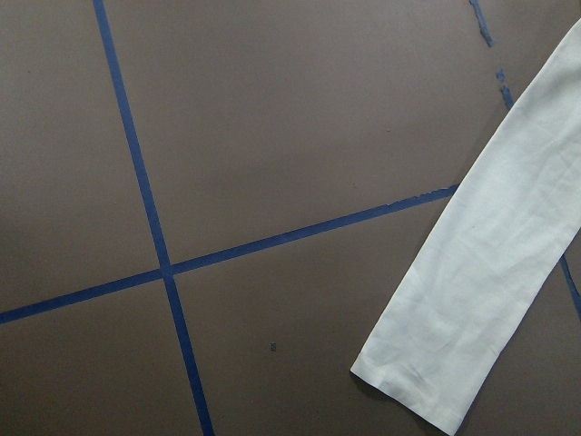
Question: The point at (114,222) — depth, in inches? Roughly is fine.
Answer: About 16 inches

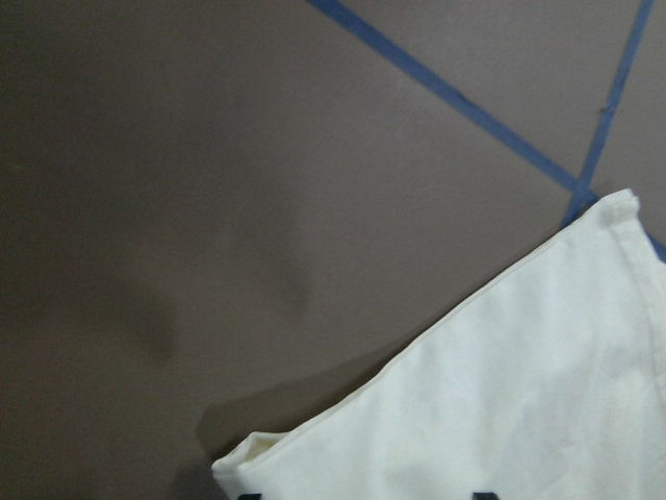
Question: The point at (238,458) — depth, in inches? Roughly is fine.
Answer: About 8 inches

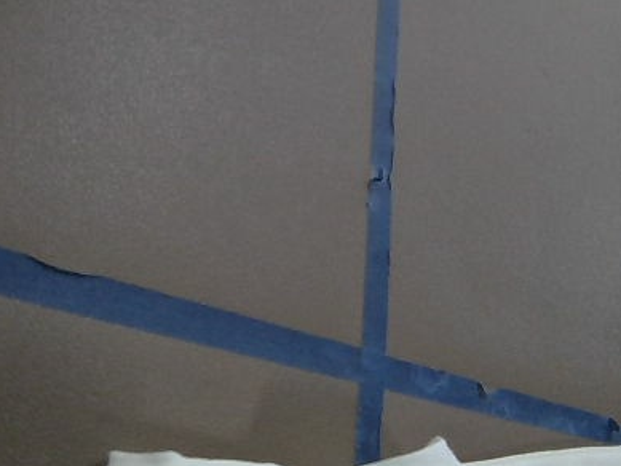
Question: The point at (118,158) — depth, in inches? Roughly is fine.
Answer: About 7 inches

